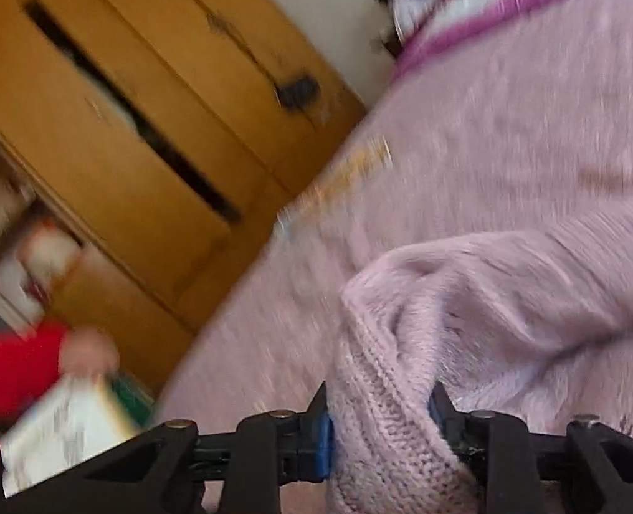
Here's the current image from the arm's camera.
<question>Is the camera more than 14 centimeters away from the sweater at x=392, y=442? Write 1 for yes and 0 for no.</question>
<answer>0</answer>
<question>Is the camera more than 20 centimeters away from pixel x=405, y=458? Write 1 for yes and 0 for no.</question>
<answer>0</answer>
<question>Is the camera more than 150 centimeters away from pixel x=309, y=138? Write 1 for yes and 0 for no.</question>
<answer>1</answer>
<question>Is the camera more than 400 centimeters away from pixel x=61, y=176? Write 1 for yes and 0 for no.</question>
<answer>0</answer>
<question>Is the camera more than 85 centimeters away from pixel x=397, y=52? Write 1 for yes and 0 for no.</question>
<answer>1</answer>
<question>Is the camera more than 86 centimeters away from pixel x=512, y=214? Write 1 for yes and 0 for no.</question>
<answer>0</answer>
